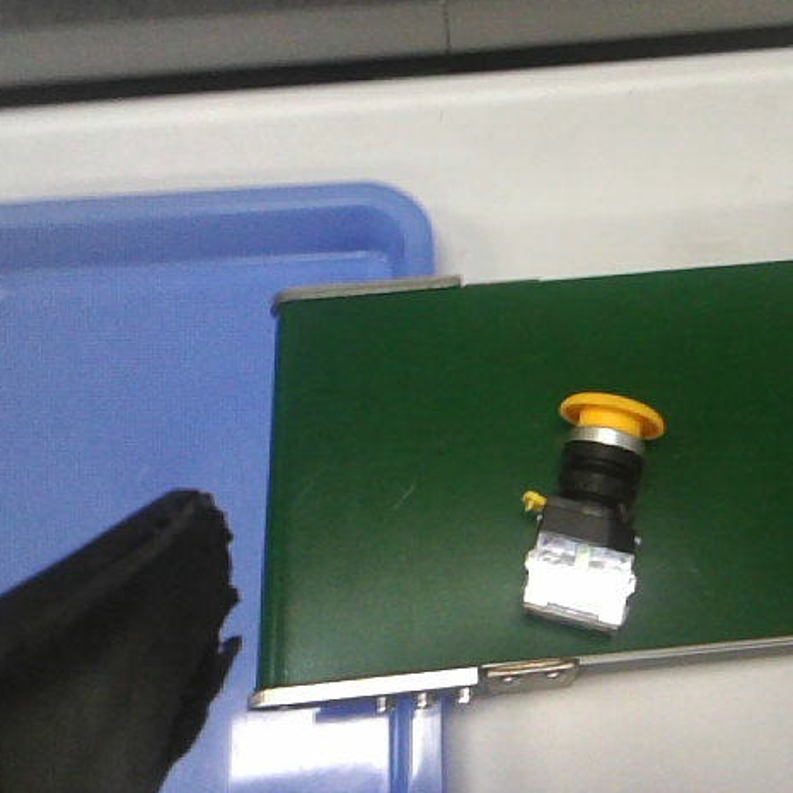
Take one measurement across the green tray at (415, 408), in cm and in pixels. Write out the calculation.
Physical size: about 14.4 cm
Opposite edges: (645, 275), (674, 653)
Size in the image = sqrt((674 - 645)^2 + (653 - 275)^2) = 379 px
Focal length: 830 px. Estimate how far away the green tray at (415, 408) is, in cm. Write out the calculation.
Depth = focal length * physical size / size in the image = 830 * 14.4 / 379 = 31.5 cm
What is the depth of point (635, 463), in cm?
29.9
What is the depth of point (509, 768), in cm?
32.9
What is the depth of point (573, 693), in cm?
34.0
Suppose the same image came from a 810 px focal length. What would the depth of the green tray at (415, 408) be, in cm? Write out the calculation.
Depth = focal length * physical size / size in the image = 810 * 14.4 / 379 = 30.8 cm
